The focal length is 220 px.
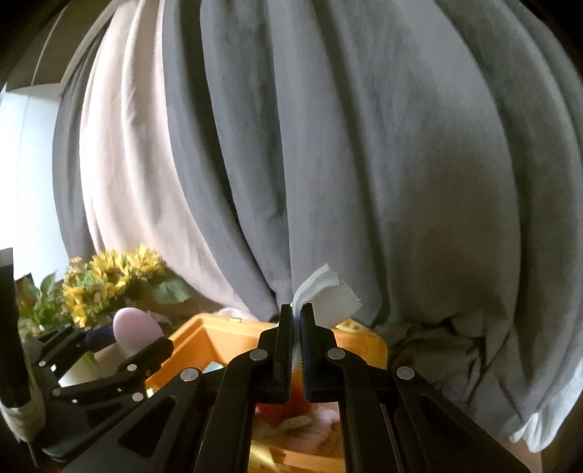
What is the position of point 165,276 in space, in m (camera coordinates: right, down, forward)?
(-0.289, 0.059, 0.440)

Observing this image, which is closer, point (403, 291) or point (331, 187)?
point (331, 187)

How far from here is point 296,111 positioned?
226 millimetres

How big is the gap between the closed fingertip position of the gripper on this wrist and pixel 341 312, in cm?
3.3

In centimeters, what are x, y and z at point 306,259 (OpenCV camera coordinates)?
(1.6, 1.3, 30.1)

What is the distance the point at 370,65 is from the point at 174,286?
1.741 ft

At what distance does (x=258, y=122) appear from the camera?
0.937 ft

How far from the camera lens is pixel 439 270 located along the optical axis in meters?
0.236

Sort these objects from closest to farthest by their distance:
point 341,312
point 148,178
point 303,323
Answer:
point 303,323 < point 341,312 < point 148,178

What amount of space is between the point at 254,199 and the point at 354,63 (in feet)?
0.839

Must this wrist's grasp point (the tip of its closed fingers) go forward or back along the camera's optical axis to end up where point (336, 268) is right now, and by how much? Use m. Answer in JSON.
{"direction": "forward", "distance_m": 0.161}

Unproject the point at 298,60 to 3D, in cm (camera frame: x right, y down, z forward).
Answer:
(0.4, -22.6, 19.7)

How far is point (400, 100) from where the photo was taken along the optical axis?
181 mm

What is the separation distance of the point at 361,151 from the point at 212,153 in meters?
0.223

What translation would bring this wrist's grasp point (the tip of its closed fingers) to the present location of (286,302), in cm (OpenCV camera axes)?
(-1.6, 5.4, 25.1)

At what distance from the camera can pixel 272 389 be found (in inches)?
2.51

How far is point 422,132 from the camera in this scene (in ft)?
0.574

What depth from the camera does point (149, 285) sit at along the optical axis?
407mm

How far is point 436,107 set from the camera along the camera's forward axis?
0.148 m

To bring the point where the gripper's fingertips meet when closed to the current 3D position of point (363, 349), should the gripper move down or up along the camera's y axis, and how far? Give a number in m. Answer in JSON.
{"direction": "down", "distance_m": 0.088}

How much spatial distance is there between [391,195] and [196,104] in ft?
1.065

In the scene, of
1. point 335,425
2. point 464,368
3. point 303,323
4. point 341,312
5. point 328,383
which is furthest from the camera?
point 464,368

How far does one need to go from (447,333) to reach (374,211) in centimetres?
23.4

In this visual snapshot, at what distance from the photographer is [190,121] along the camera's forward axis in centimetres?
27.8

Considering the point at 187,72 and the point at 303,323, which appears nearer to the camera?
the point at 303,323

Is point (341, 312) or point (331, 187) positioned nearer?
point (341, 312)

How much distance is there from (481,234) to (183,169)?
1.416 feet
